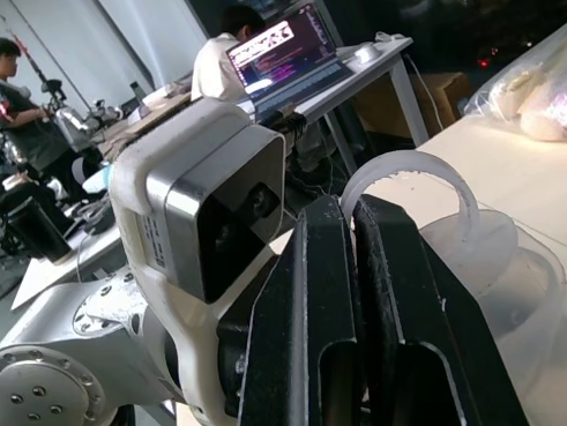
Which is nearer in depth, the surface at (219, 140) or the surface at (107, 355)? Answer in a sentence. In the comparison between the surface at (219, 140) and the surface at (107, 355), the closer to the camera is the surface at (219, 140).
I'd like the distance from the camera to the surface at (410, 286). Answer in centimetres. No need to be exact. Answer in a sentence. By my estimate, the surface at (410, 286) is 7 cm from the camera.
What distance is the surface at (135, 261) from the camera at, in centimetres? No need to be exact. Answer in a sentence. In this image, the depth of the surface at (135, 261) is roughly 13 cm.
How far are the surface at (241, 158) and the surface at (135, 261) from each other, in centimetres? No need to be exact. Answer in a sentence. In the real scene, the surface at (241, 158) and the surface at (135, 261) are separated by 4 cm, point to point.
